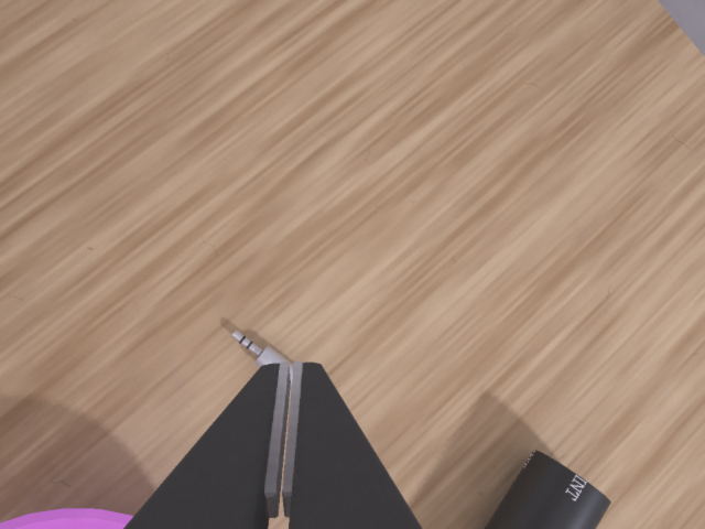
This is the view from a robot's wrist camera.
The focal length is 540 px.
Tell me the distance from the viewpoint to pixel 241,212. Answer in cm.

Maybe 22.6 centimeters.

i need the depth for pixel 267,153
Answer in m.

That's 0.230 meters.

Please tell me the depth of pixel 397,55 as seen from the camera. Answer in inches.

Estimated at 9.6 inches.

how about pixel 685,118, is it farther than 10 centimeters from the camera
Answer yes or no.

yes

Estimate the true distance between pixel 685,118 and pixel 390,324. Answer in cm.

Estimated: 17.7 centimeters.

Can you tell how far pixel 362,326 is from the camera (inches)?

About 9.0 inches from the camera.

